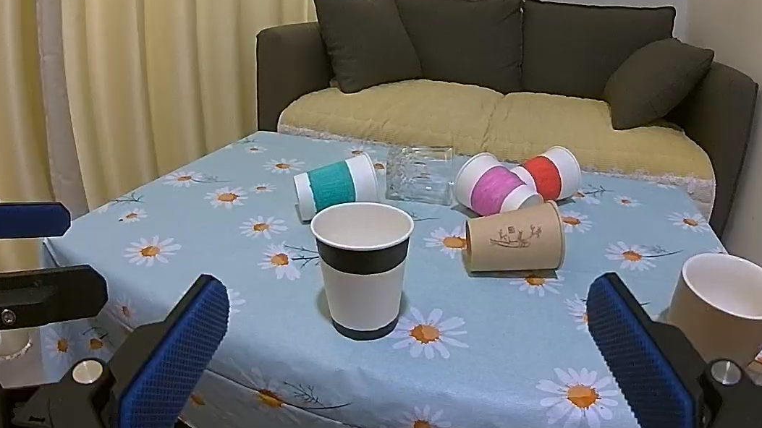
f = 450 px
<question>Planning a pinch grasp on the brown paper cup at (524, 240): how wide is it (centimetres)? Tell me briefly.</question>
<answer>5.6 centimeters wide.</answer>
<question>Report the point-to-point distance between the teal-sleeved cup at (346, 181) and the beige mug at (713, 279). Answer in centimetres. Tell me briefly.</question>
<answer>Just about 39.4 centimeters.</answer>
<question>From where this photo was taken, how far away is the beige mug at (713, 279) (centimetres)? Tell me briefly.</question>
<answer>30.6 centimeters.</answer>
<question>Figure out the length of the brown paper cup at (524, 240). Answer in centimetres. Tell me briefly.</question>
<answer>About 9.2 centimeters, I think.</answer>
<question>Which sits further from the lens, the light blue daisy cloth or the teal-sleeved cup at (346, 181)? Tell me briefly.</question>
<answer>Farther: the teal-sleeved cup</answer>
